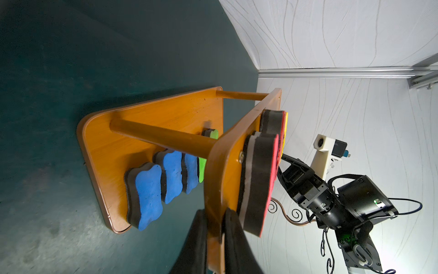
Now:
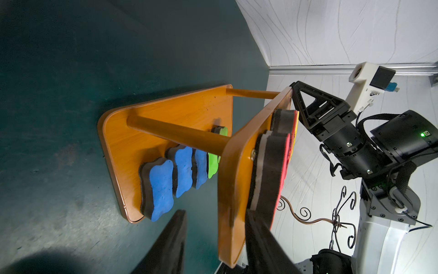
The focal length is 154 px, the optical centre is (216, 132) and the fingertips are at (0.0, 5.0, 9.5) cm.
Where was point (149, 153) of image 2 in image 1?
[135, 158]
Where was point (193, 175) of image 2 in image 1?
[183, 180]
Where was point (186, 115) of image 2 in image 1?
[175, 118]
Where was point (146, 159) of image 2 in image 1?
[132, 164]
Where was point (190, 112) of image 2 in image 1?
[179, 115]
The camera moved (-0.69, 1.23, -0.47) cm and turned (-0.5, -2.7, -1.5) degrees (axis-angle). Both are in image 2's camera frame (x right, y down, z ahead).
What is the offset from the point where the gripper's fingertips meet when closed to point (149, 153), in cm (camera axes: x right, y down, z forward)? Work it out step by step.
In image 1: (135, 158)
Lens distortion: small, but non-square pixels can throw off triangulation
Estimated depth ≈ 19.4 cm
Right of the camera ≈ -8.5 cm
Down from the camera ≈ 2.5 cm
Offset = (right, down, depth) − fingertips = (-8.5, 2.5, 19.4) − (0.0, 5.0, 9.5) = (-8.5, -2.5, 9.9) cm
Would closing now pinch that exact spot? no
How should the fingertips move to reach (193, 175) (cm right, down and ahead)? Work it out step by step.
In image 1: (183, 180)
Lens distortion: small
Without the rotation = (183, 180) rotated by (0.5, 2.7, 1.5) degrees = (189, 177)
Parallax in x = 189 − 193 = -4 px, too small to triangulate
Estimated depth ≈ 25.4 cm
Right of the camera ≈ -3.9 cm
Down from the camera ≈ 6.6 cm
Offset = (right, down, depth) − fingertips = (-3.9, 6.6, 25.4) − (0.0, 5.0, 9.5) = (-3.9, 1.6, 15.9) cm
Would closing now pinch that exact spot? no
